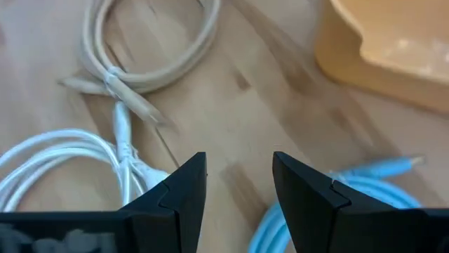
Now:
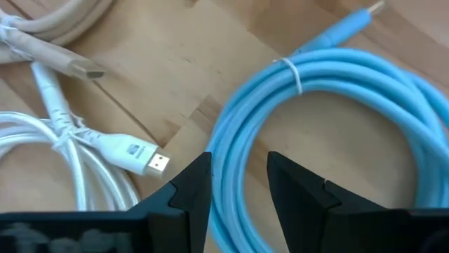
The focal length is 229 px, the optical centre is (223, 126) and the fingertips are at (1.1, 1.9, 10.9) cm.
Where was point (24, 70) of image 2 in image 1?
[107, 104]
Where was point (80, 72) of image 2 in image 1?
[152, 120]
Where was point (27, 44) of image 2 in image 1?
[122, 90]
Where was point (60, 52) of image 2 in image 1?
[143, 102]
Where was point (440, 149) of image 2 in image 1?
out of view
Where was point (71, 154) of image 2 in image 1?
[125, 179]
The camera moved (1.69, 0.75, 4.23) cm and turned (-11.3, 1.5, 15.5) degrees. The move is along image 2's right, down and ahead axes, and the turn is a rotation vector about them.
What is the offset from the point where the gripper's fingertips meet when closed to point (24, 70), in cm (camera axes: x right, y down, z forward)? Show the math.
Match in image 1: (107, 104)
Lens distortion: small
With the camera's turn undone = (107, 104) rotated by (11.3, -1.5, -15.5) degrees = (88, 91)
Shift in x = 88 - 24 = 64 px
Pixels from centre = 88 - 223 = -135 px
Depth = (focal length * move right - pixels from centre * move ahead) / shift = (229 * 1.69 - (-135) * 4.23) / 64 = (387.01 - (-571.05)) / 64 = 958.06 / 64 = 15.0 cm
Right of the camera ≈ -13.2 cm
Down from the camera ≈ -3.7 cm
From the fingertips = (right, down, depth) - fingertips = (-13.2, -3.7, 15.0) - (1.1, 1.9, 10.9) = (-14.3, -5.6, 4.1) cm
If I closed now, would that point be between the fingertips? no
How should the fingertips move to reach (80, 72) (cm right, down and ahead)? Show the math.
Match in image 1: (152, 120)
Lens distortion: small
With the camera's turn undone = (152, 120) rotated by (11.3, -1.5, -15.5) degrees = (139, 95)
Shift in x = 139 - 80 = 59 px
Pixels from centre = 139 - 223 = -84 px
Depth = (focal length * move right - pixels from centre * move ahead) / shift = (229 * 1.69 - (-84) * 4.23) / 59 = (387.01 - (-355.32)) / 59 = 742.33 / 59 = 12.6 cm
Right of the camera = (x - centre x) * depth / focal length = (80 - 223) * 12.6 / 229 = -7.9 cm
Down from the camera = (y - centre y) * depth / focal length = (72 - 126) * 12.6 / 229 = -3.0 cm
From the fingertips = (right, down, depth) - fingertips = (-7.9, -3.0, 12.6) - (1.1, 1.9, 10.9) = (-9.0, -4.9, 1.7) cm
If I closed now, would that point be between the fingertips? no
